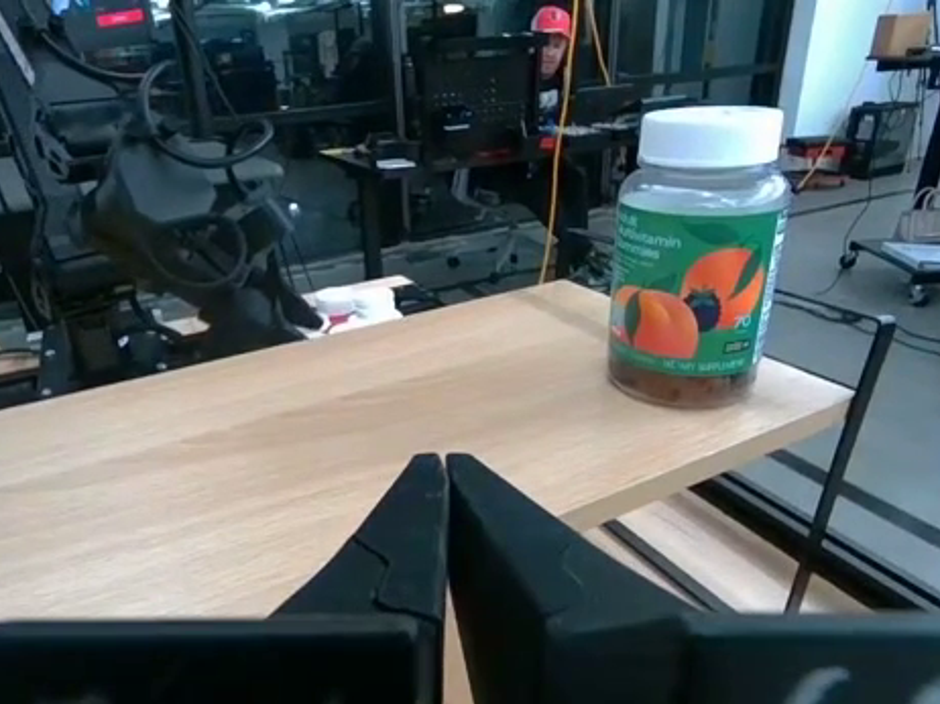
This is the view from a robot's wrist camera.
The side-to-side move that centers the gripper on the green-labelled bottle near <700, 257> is 10.9 centimeters to the right.
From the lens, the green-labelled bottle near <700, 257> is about 25.6 centimeters away.
